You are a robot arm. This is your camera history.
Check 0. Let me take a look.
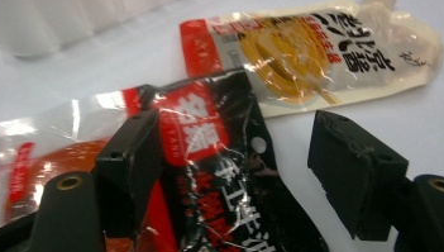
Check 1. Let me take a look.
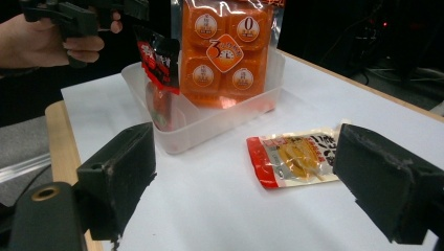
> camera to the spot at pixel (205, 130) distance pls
Approximately 32.8 centimetres
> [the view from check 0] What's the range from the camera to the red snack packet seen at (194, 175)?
Approximately 12.4 centimetres
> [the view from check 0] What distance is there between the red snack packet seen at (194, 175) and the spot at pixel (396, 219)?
Approximately 7.7 centimetres
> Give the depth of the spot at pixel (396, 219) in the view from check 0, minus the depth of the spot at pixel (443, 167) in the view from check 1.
-22.4 centimetres
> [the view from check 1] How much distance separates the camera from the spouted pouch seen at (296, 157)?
Approximately 29.5 centimetres
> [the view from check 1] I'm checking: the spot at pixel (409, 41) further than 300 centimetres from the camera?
Nope
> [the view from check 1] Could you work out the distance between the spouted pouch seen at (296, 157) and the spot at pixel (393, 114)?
Approximately 22.2 centimetres
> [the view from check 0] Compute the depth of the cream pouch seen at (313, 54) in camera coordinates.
Approximately 16.5 centimetres
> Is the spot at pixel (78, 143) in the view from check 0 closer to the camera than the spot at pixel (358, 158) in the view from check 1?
Nope
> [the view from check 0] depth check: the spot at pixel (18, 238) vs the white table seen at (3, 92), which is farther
The white table seen at (3, 92)
